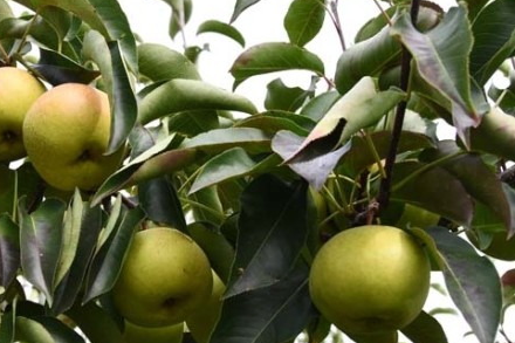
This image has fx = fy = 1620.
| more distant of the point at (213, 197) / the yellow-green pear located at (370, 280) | point at (213, 197) |
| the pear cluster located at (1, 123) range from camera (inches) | 40.5 |
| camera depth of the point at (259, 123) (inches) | 37.8 |
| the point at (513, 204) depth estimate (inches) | 36.9 |
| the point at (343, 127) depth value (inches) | 35.6 |
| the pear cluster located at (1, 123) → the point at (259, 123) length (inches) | 6.8 |
